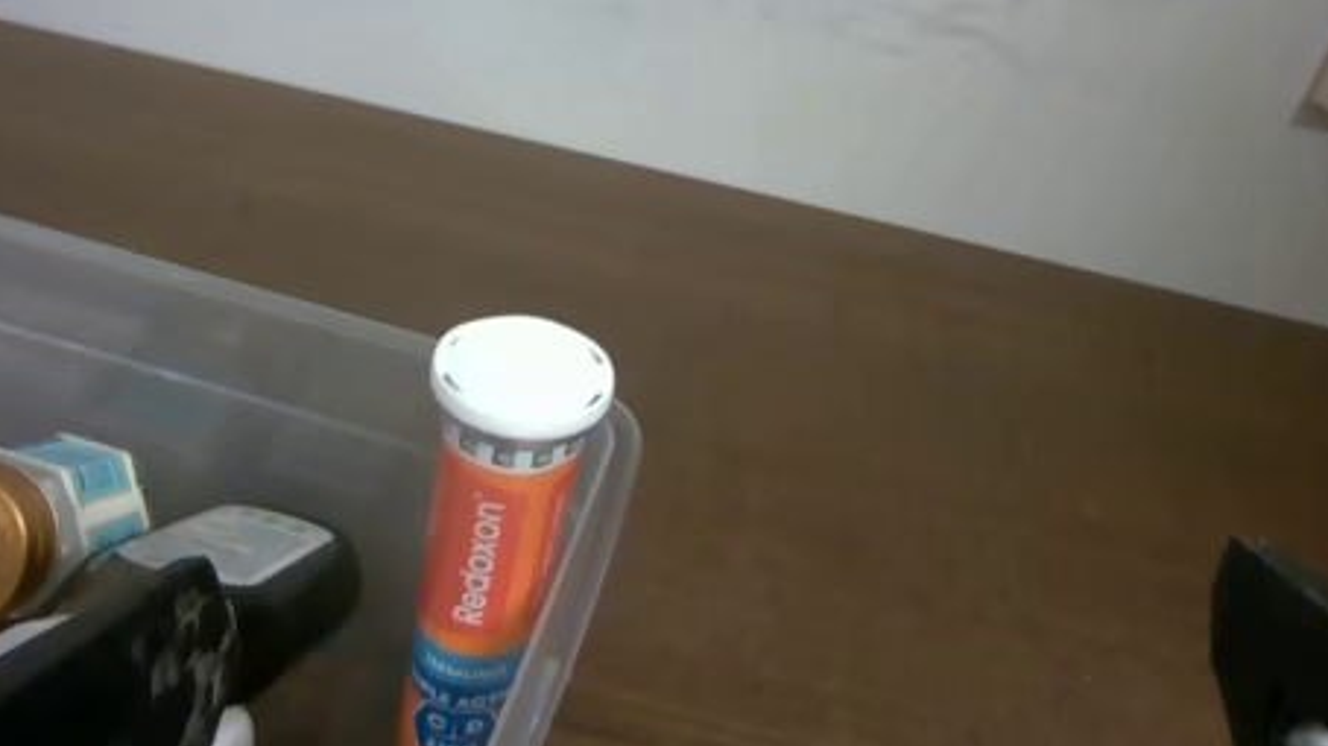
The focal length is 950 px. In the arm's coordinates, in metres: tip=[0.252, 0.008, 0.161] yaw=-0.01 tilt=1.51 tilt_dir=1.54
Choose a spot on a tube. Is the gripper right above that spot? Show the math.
Tube: at (489, 560)
Where the gripper would land: below the picture
Offset right in the picture ≈ -0.024 m
Offset up in the picture ≈ 0.069 m
Picture right, in the arm's axes = (cos(yaw), sin(yaw)) = (cos(-0.01), sin(-0.01)) = (1.000, -0.010)
Picture up, in the arm's axes = (-sin(yaw), cos(yaw)) = (0.010, 1.000)
Move = offset right × picture right + offset up × picture up = -0.024 × (1.000, -0.010) + 0.069 × (0.010, 1.000) = (-0.023, 0.069) m
Target = tip + move = (0.252, 0.008) + (-0.023, 0.069) = (0.229, 0.077) m
Distance to move = √((-0.023)² + 0.069²) = 0.073 m
Lined up (within 0.02 m)? 0.073 ≥ 0.02, so no
